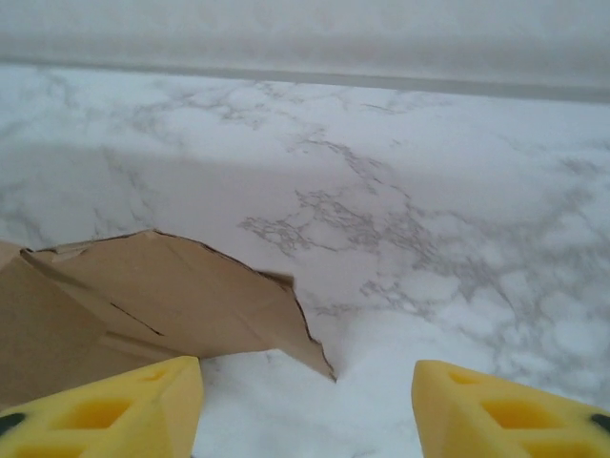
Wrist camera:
I need the actual distance from point (391, 282) to point (110, 256), not the on-screen one. Report lengths in centimetres. No need to be exact. Just the number. 19
How far from the camera would you say point (587, 179) is? Report lengths in centimetres. No need to be exact. Just the number. 28
For point (74, 72) and point (562, 359), which is farther from the camera? point (74, 72)
distance from camera to point (110, 256)? Report lengths in centimetres. No need to be exact. Just the number. 14
Depth to point (565, 260), please. Report lengths in centimetres. No need to be exact. Just the number. 25
Which lies at the greater depth: point (391, 282) or point (178, 278)? point (391, 282)
Please give distance of point (178, 278) from point (565, 260). Report lengths in centimetres. No need to be exact. Just the number. 25
